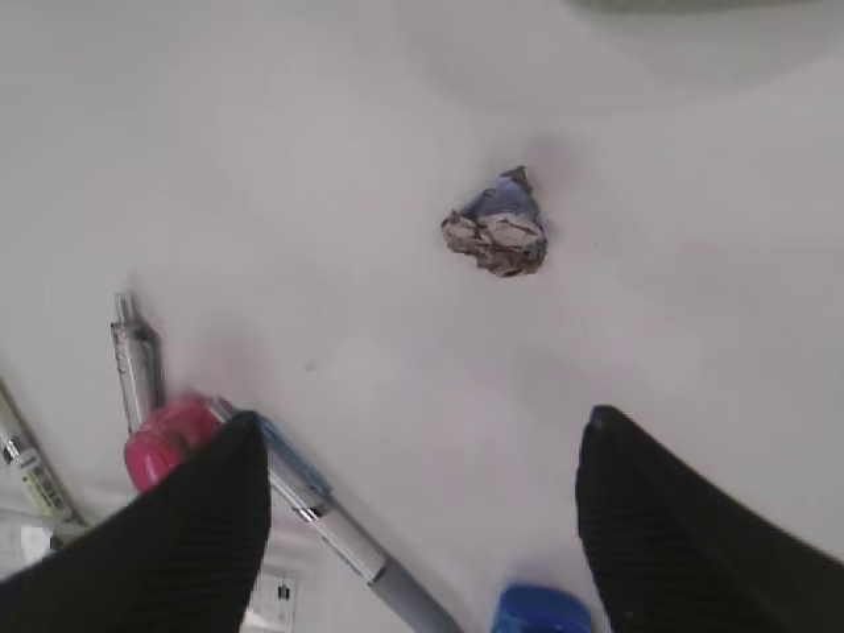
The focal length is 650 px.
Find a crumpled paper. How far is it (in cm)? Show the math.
Location: (497, 228)
Edges: (449, 248), (541, 214)
Apparent span = sqrt((541 - 449)**2 + (248 - 214)**2) = 98 px
Real span ~ 3.4 cm
Depth = focal length * real span / apparent span = 650 * 3.4 / 98 = 22.6 cm
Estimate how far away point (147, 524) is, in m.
0.081
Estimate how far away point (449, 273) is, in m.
0.241
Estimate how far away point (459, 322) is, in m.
0.243
